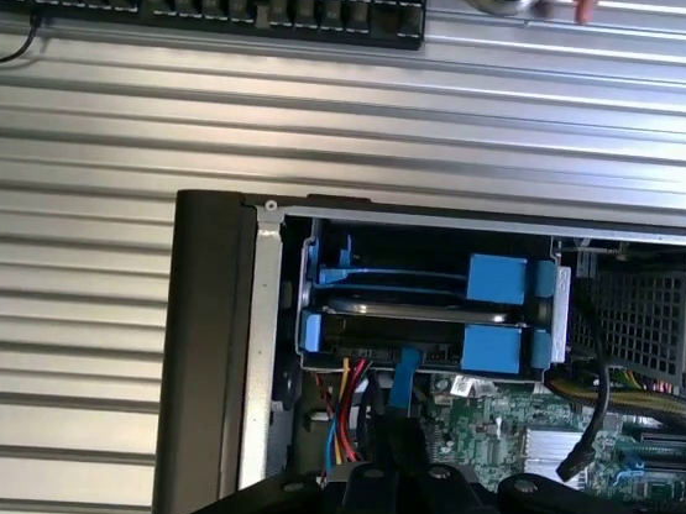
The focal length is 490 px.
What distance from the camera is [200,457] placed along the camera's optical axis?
0.21 meters

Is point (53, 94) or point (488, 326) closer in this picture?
point (488, 326)

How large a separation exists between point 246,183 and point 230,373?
0.21 m

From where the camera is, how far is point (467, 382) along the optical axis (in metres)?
0.30

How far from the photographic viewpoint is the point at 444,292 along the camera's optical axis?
0.24 meters

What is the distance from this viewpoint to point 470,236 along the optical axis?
0.24 metres

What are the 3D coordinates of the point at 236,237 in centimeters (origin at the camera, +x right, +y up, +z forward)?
(-4.5, 0.8, 20.7)

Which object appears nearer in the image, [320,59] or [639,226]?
[639,226]

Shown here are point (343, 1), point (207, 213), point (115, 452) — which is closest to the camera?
point (207, 213)

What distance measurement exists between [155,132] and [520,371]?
0.32 metres

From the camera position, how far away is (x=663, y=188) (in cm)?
38.7

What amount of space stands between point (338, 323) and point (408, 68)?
9.72 inches

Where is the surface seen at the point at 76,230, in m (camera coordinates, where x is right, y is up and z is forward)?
(-0.207, 0.021, 0.381)

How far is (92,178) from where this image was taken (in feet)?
1.25

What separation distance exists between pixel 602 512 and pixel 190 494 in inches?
6.69

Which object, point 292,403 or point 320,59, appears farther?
point 320,59

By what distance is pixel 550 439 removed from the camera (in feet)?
1.15

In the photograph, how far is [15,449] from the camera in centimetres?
37.9

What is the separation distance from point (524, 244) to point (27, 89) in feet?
1.26

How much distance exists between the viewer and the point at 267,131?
383 mm

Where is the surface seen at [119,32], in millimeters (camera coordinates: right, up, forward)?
(-175, 176, 380)

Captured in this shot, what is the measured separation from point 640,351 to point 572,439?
138 millimetres

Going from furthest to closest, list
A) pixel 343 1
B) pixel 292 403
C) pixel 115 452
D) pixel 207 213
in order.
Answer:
pixel 115 452 → pixel 343 1 → pixel 292 403 → pixel 207 213
